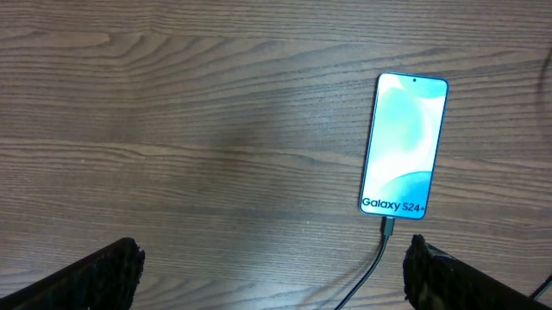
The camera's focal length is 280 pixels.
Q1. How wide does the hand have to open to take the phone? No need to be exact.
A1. 75 mm.

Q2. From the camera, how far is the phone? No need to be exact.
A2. 302 mm.

